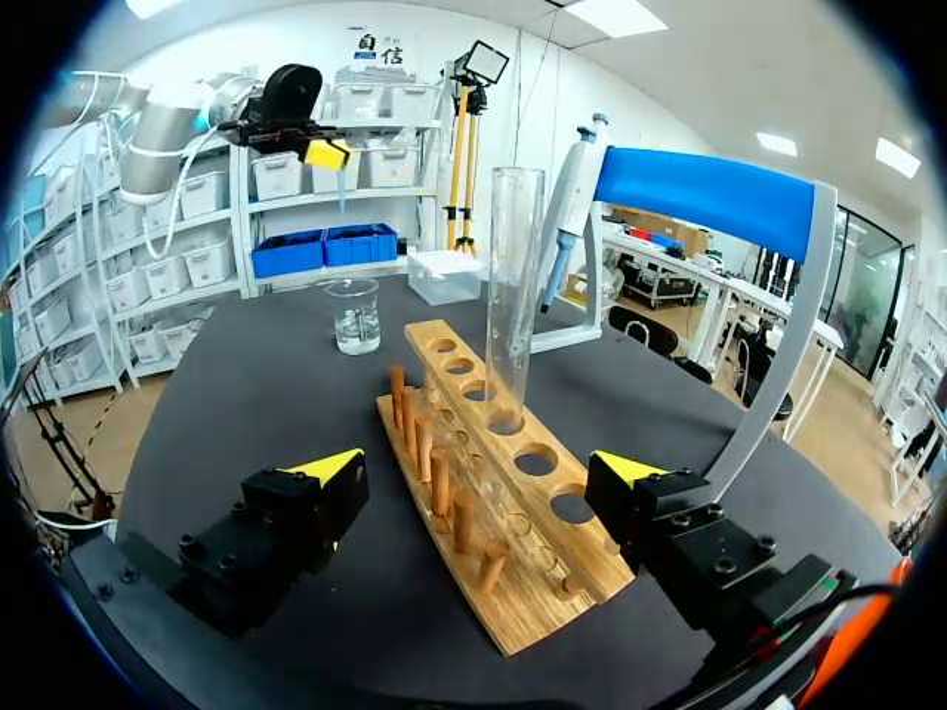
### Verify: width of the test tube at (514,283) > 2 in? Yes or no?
no

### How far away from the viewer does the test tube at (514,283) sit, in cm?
Roughly 12.1 cm from the viewpoint.

